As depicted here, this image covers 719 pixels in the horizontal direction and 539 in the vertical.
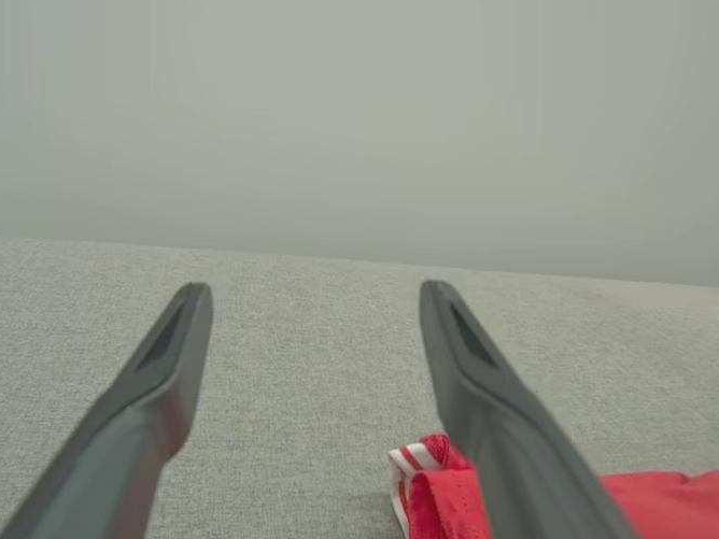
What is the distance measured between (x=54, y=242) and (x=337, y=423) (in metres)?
0.316

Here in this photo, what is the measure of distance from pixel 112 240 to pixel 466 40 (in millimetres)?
528

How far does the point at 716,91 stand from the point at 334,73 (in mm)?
508

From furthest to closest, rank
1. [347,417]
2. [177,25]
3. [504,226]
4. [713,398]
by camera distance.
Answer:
[504,226], [177,25], [713,398], [347,417]

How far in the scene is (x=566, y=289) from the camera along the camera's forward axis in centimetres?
54.9

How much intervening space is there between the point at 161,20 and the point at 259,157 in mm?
196

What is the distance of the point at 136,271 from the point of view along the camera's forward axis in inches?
16.09

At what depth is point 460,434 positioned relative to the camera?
8.4 centimetres

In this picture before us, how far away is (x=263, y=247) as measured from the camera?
737 mm

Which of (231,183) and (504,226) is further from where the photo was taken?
(504,226)

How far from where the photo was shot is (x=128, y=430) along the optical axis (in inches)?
2.72

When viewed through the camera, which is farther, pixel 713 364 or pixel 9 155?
pixel 9 155

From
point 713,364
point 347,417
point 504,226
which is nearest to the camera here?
point 347,417

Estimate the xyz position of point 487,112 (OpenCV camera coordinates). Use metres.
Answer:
(0.161, -0.202, 0.693)

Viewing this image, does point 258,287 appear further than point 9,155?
No

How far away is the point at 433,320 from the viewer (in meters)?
0.099

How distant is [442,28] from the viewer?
0.631 m

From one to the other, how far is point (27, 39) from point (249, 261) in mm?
394

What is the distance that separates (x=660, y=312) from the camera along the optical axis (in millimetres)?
538

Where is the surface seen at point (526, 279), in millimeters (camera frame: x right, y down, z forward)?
(169, 9, 559)

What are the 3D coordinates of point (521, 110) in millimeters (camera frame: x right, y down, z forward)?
(206, -206, 699)

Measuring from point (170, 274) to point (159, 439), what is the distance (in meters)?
0.360

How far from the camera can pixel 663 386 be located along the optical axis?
40.8cm
